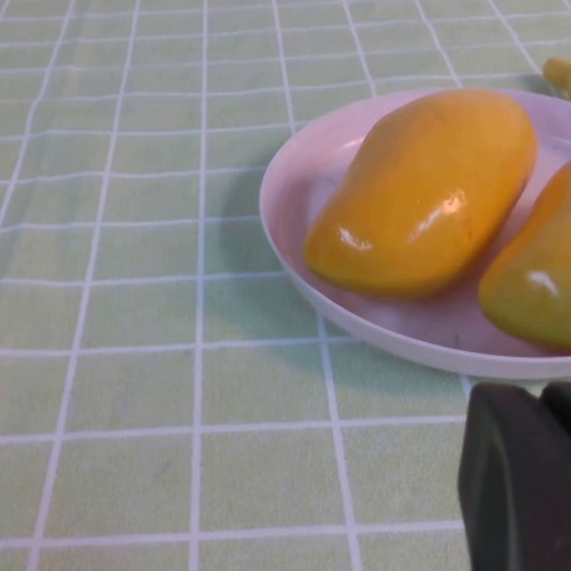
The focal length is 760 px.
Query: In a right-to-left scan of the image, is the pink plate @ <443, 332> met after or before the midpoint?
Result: before
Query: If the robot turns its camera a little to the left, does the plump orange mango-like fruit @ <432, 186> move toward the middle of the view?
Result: no
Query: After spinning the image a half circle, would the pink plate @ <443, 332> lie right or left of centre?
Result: left
